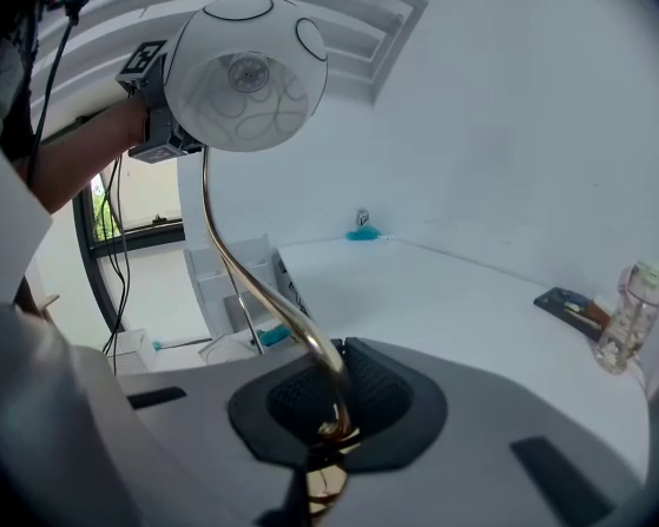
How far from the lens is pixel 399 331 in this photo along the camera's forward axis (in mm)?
279

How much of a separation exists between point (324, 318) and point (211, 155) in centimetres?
87.0

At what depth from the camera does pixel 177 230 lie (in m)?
0.903

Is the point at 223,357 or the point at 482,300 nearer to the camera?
the point at 482,300

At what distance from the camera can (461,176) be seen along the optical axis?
51.2 cm

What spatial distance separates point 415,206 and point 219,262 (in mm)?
907

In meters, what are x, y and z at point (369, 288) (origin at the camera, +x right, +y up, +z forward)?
(0.100, -0.063, 0.437)

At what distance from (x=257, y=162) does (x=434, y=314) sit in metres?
0.917

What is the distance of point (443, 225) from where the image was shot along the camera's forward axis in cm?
63.1

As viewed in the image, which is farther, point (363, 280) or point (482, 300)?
point (363, 280)

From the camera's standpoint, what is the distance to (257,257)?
79.9cm

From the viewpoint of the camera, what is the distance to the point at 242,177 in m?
0.748

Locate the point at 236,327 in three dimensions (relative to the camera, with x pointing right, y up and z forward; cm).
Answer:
(-52.2, -35.7, 91.8)

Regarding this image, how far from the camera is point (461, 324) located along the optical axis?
26.6cm

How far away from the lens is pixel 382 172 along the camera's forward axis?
2.964ft

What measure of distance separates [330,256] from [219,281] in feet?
1.593

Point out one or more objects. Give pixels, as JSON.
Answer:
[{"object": "bottle", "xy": [624, 316]}, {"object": "white globe shade", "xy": [245, 68]}]

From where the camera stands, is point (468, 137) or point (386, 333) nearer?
point (386, 333)
